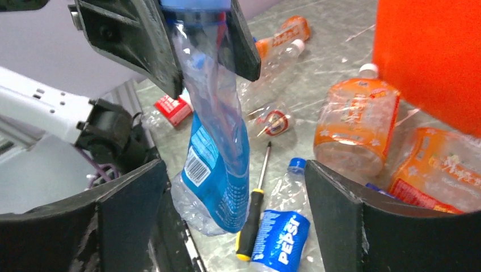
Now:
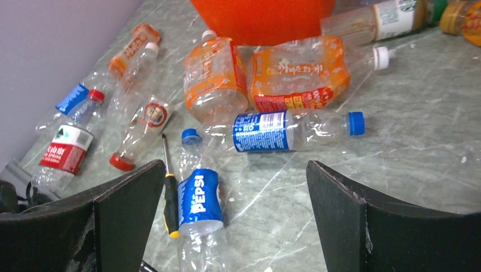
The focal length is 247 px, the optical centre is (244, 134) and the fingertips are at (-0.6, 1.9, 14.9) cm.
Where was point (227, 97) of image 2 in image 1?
[364, 158]
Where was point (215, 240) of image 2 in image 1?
out of view
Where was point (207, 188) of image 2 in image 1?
[297, 240]
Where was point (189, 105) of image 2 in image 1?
[319, 142]
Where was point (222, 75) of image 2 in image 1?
[373, 133]
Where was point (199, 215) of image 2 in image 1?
[280, 265]
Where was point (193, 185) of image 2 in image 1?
[284, 226]
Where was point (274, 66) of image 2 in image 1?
[440, 158]
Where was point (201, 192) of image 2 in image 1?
[290, 241]
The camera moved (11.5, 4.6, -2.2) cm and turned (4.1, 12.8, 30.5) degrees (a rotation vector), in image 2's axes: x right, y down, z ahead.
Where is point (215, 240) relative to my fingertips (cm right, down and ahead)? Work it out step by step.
In image 1: out of view, so can't triangulate
Depth ≈ 31.3 cm
Right of the camera = (x − centre x) × depth ÷ focal length = (215 − 244) × 31.3 ÷ 247 = -3.7 cm
Down from the camera = (y − centre y) × depth ÷ focal length = (240 − 134) × 31.3 ÷ 247 = 13.4 cm
Offset = (right, down, depth) − fingertips = (-3.7, 13.4, 31.3) − (-0.6, 1.9, 14.9) = (-3.1, 11.5, 16.4) cm
Is that point where the fingertips would close? no
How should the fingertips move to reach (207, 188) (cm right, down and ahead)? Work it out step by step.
In image 1: (297, 240)
Lens distortion: small
Without the rotation = (297, 240) rotated by (-4.1, -12.8, -30.5) degrees = (294, 228)
Disparity in x = 294 − 207 = 87 px
Pixels from centre = 294 − 244 = 50 px
Depth = (focal length × move right − pixels from centre × move ahead) ÷ disparity = (247 × 11.5 − 50 × (-2.2)) ÷ 87 = (2840.5 − (-110)) ÷ 87 = 2950.5 ÷ 87 = 33.9 cm
Right of the camera = (x − centre x) × depth ÷ focal length = (207 − 244) × 33.9 ÷ 247 = -5.1 cm
Down from the camera = (y − centre y) × depth ÷ focal length = (188 − 134) × 33.9 ÷ 247 = 7.4 cm
Offset = (right, down, depth) − fingertips = (-5.1, 7.4, 33.9) − (-0.6, 1.9, 14.9) = (-4.5, 5.5, 19.0) cm
Is that point where the fingertips would close? no
